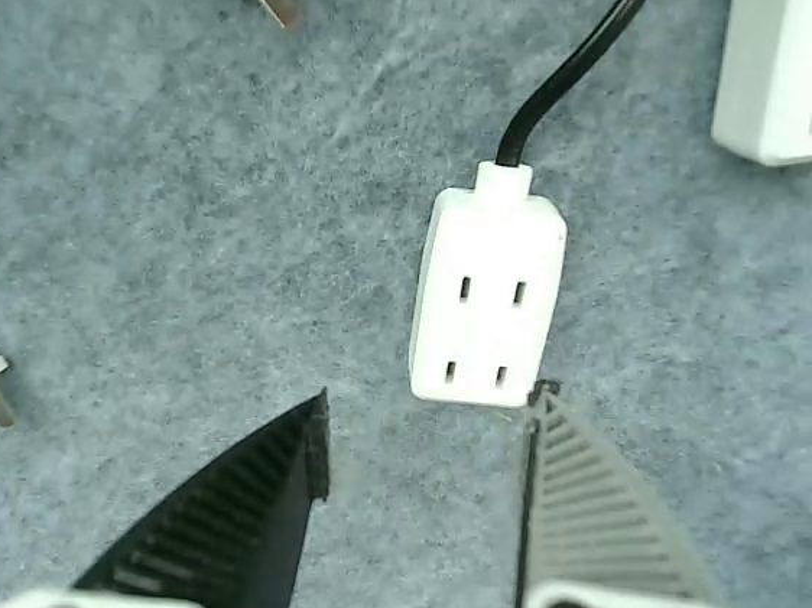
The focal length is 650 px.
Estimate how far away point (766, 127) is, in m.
0.122
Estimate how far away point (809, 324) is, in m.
0.164
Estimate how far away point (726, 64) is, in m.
0.130
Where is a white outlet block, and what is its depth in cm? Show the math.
Pixel: (489, 299)
Opposite edges: (472, 403), (505, 168)
Apparent span = √((505 − 472)² + (403 − 168)²) = 237 px
Physical span ≈ 5.5 cm
Distance from the camera = focal length × physical span / apparent span = 650 × 5.5 / 237 = 15.1 cm
